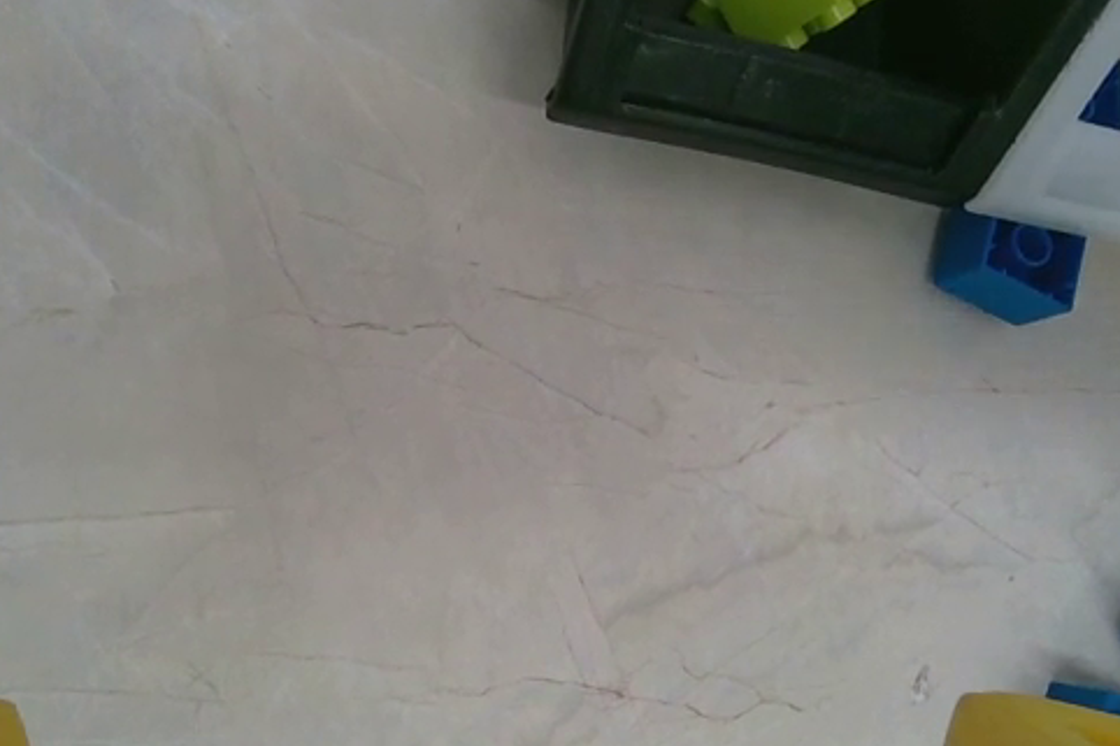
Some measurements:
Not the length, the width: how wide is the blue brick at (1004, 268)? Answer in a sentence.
A gripper closing on the blue brick at (1004, 268) needs an opening of about 2.7 cm.
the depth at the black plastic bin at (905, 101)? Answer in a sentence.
Measured from the camera, the black plastic bin at (905, 101) is 22.6 cm away.
